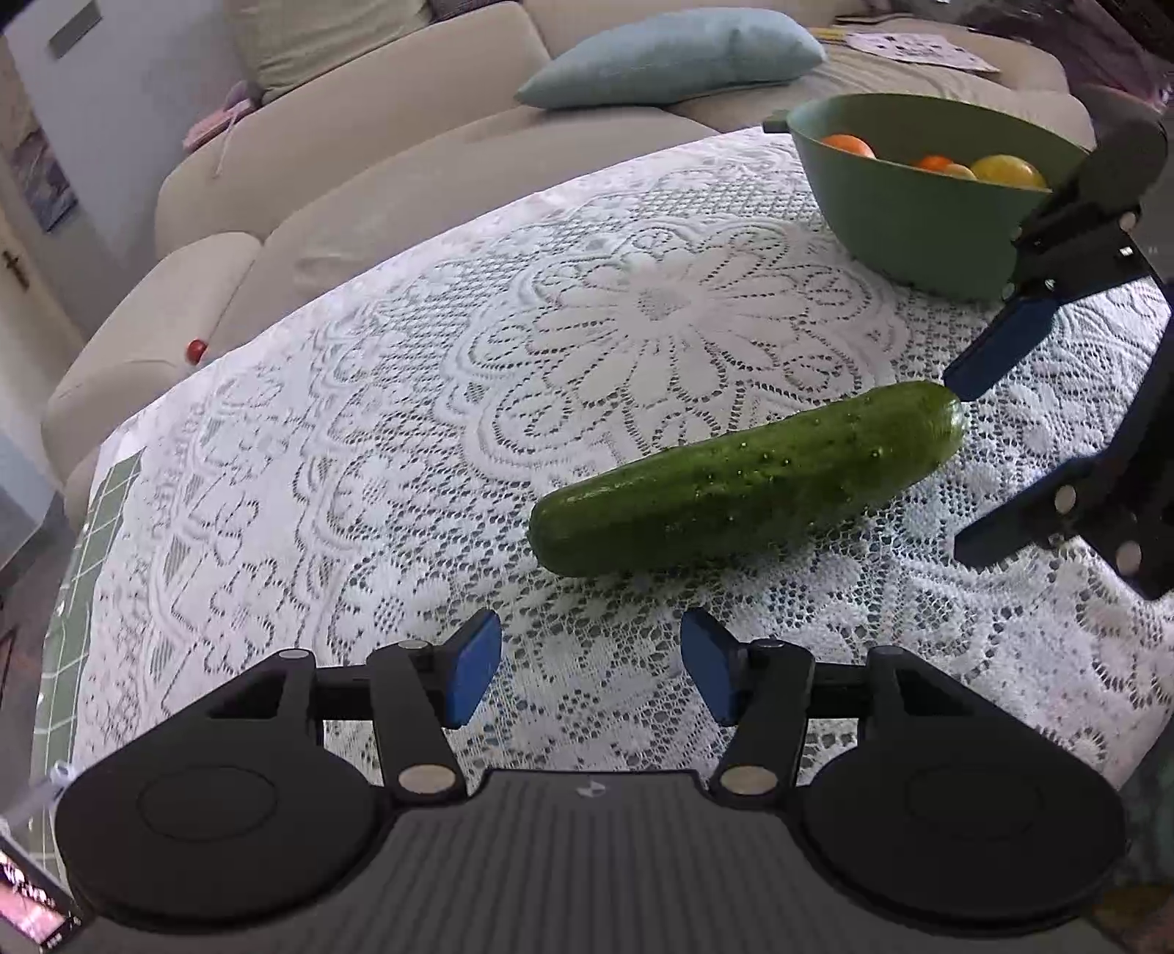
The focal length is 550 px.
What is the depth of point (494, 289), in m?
0.360
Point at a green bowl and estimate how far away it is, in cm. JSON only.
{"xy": [939, 233], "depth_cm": 19.2}
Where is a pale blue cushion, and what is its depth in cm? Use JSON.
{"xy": [670, 57], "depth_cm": 57.9}
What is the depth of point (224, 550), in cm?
26.4
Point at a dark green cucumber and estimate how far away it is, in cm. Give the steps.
Position in the image: (739, 492)
Edge pixels: (733, 432), (766, 545)
Size in the image = sqrt((766 - 733)^2 + (545 - 432)^2) = 118 px
True size: about 3.6 cm
Depth = focal length * true size / size in the image = 550 * 3.6 / 118 = 16.8 cm
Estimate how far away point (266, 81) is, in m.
0.822
